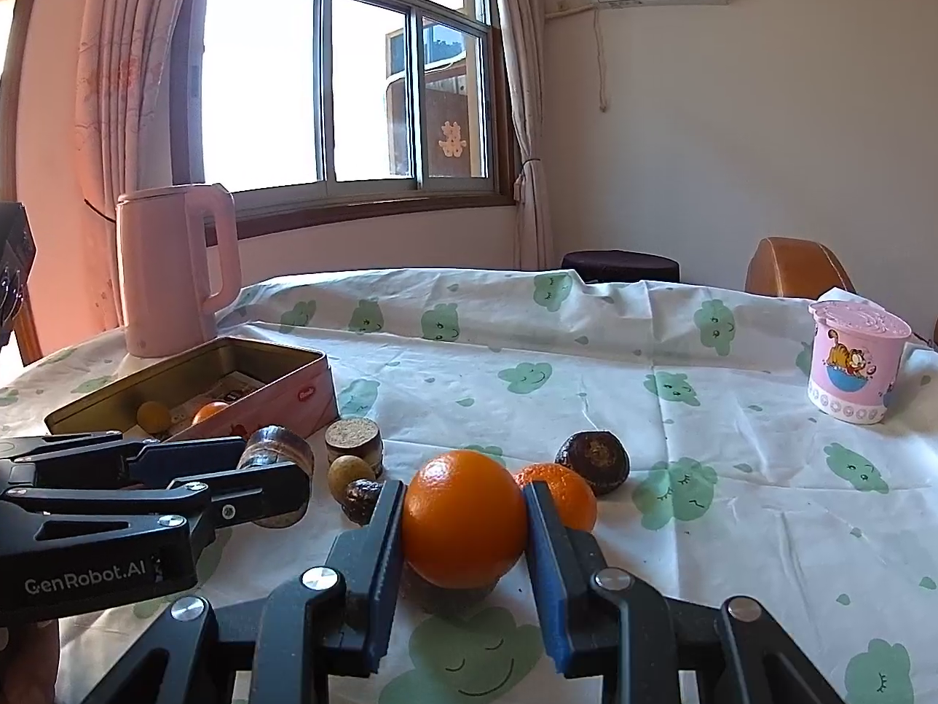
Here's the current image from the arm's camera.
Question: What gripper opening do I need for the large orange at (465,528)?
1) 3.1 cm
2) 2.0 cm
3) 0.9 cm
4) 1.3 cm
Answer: 1

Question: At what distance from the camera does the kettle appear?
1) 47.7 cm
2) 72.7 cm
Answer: 1

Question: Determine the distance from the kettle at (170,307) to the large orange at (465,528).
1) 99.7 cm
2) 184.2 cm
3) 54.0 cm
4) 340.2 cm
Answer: 3

